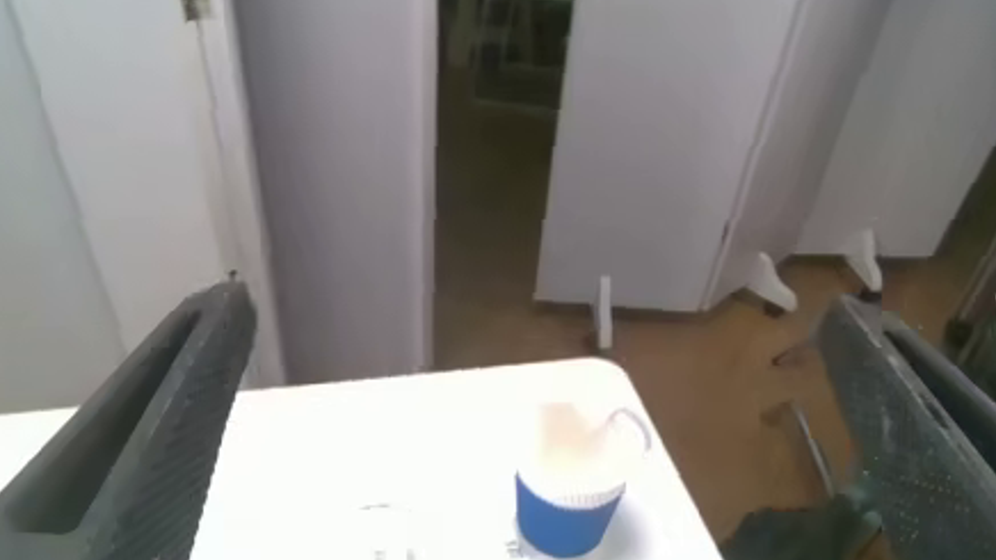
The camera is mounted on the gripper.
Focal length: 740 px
the cup aperture needed ... 6.2 centimetres
sensor-to-cup distance ... 44.8 centimetres
true length of the cup ... 9.1 centimetres
